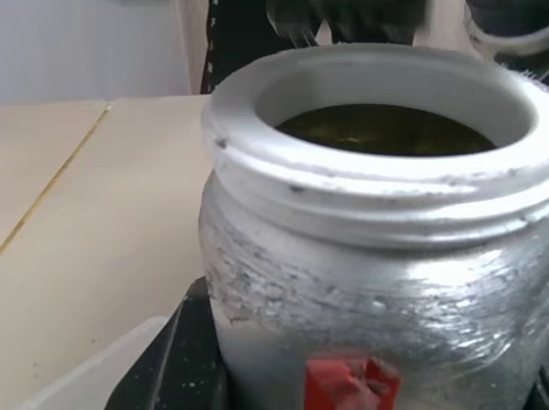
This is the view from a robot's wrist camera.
Query: Check whether the distance from the camera to pixel [416, 77] is below 0.044 m. Reply YES or NO.
Result: NO.
Query: Pixel [327, 223] from pixel [416, 77], distance?
Result: 0.029 m.
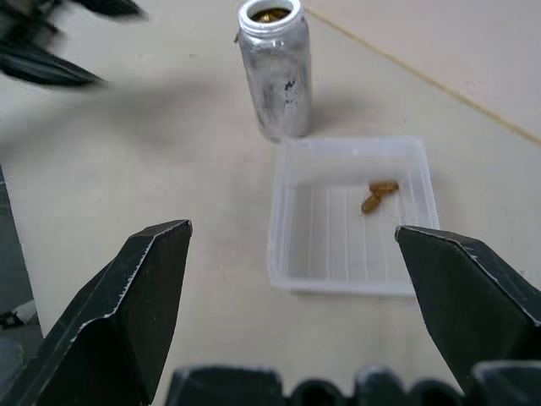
Query: Check whether the distance from the camera to pixel [475, 347] is below 0.09 m. Reply YES or NO.
Result: YES.
Query: Pixel [133, 247] from pixel [164, 185], distance?
Result: 0.236 m.
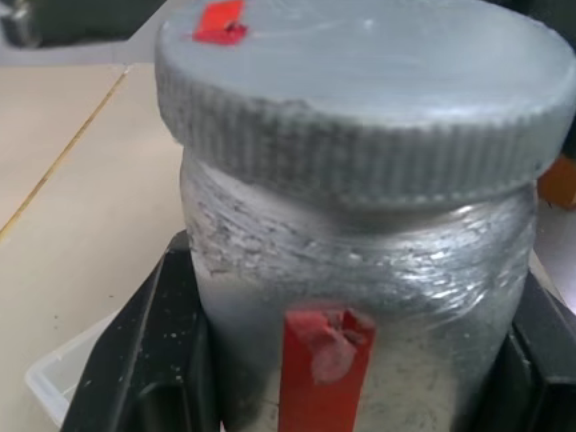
Query: Check whether the distance from the camera to pixel [516, 379] is below 0.04 m. Reply YES or NO.
Result: NO.
Query: Pixel [380, 227] from pixel [408, 324], distance?
Result: 0.012 m.
